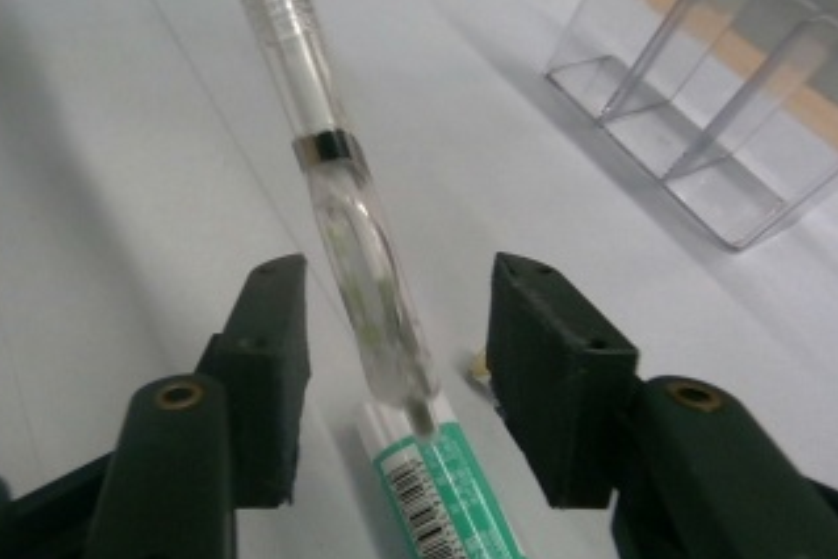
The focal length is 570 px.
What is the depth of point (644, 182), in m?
0.254
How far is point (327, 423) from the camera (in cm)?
16.2
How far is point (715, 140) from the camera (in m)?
0.226
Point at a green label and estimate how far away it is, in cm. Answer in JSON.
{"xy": [463, 547], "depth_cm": 12.6}
